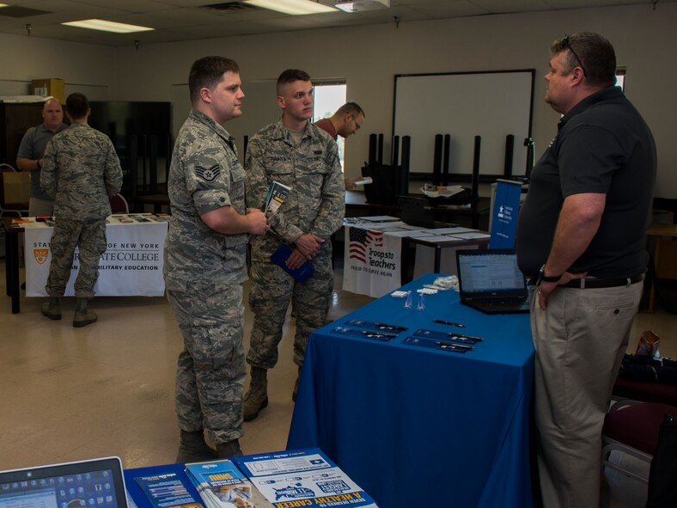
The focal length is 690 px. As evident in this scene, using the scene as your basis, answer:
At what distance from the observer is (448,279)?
3.27 metres

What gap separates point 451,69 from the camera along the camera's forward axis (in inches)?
305

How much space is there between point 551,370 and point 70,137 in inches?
159

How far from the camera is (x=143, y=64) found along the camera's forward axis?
32.8ft

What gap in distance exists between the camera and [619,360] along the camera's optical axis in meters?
2.29

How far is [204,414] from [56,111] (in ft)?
14.7

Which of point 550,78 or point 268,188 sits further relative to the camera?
point 268,188

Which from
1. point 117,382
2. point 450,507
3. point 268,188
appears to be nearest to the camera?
point 450,507

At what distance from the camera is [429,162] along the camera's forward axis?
26.5 feet

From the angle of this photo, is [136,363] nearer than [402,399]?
No

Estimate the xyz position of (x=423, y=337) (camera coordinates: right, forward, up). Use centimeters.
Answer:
(30, 237, -29)

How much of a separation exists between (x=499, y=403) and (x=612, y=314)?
468 millimetres

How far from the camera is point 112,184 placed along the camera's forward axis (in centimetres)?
523

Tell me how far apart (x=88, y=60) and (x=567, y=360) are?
9.49 meters

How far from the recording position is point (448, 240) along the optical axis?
4875 millimetres

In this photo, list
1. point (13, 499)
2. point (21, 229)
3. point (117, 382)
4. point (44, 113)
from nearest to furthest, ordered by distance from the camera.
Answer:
point (13, 499), point (117, 382), point (21, 229), point (44, 113)

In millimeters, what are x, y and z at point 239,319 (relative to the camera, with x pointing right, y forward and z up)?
(-391, 2707, -257)

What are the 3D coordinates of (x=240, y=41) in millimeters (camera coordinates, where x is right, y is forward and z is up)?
(-1297, 9140, 2824)

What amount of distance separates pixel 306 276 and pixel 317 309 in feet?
0.68

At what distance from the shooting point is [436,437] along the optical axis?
2.22 m

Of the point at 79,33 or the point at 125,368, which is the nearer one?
the point at 125,368

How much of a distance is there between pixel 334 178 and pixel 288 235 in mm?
394

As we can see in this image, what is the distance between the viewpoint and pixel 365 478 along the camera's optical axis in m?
2.37
